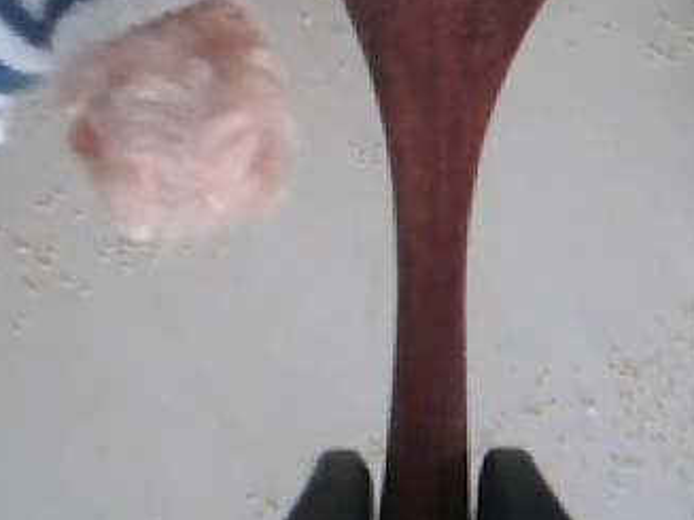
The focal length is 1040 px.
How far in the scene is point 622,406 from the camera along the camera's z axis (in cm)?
31.4

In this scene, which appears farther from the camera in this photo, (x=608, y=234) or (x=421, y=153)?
(x=608, y=234)

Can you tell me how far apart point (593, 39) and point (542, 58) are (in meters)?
0.02

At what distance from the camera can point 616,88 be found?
0.32 m

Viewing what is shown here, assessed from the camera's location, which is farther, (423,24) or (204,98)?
(204,98)

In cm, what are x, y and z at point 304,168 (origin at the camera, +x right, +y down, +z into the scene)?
(-1.3, -2.8, 32.5)

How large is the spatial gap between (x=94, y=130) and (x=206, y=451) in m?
0.14

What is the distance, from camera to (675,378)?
0.31 metres

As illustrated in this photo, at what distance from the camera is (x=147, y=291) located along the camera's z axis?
0.33 metres

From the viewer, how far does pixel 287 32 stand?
32.9cm

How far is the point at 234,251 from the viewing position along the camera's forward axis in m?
0.33

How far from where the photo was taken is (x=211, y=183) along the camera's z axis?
8.30 inches

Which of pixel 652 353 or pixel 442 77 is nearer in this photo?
pixel 442 77

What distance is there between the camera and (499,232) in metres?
0.32

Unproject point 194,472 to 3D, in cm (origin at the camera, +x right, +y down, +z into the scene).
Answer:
(-4.6, 6.4, 32.0)

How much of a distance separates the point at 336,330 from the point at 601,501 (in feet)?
0.31

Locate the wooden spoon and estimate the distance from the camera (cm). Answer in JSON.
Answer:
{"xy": [438, 189], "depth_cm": 10.8}

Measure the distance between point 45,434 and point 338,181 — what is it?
0.381 feet
